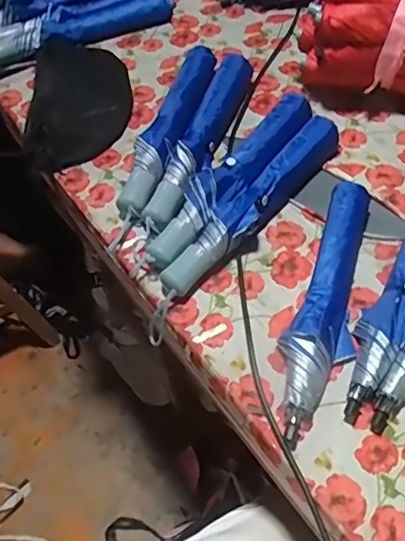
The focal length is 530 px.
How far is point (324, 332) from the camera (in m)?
0.587
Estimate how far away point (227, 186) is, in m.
0.697
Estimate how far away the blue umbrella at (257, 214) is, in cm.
69.7
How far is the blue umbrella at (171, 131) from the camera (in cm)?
79.1
